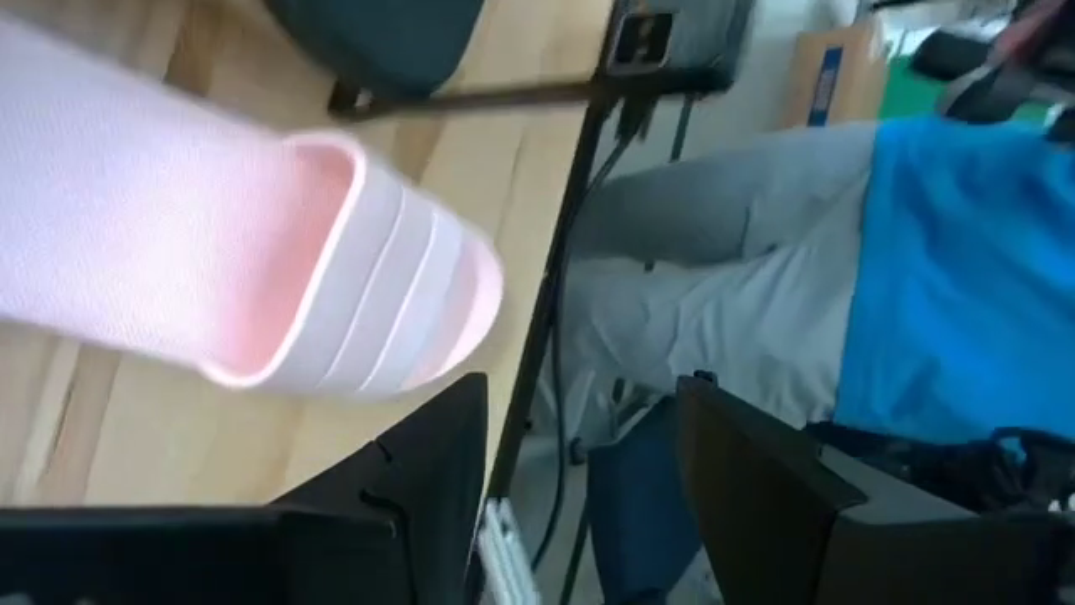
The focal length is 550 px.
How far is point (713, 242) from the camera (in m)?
0.782
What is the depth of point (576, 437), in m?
1.316
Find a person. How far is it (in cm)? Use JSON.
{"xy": [941, 252], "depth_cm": 55.7}
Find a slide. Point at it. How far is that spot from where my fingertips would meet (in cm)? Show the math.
Where the fingertips would meet: pixel (591, 402), depth ≈ 11.0 cm
Slide: pixel (252, 252), depth ≈ 20.6 cm
Forward = object depth - fingertip depth = 20.6 - 11.0 = 9.6 cm
Right of the fingertips ≈ -12.0 cm
Down from the fingertips ≈ -4.0 cm
Total distance = sqrt(forward^2 + right^2 + down^2) = sqrt(9.6^2 + (-12.0)^2 + (-4.0)^2) = 15.9 cm
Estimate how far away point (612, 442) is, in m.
1.136
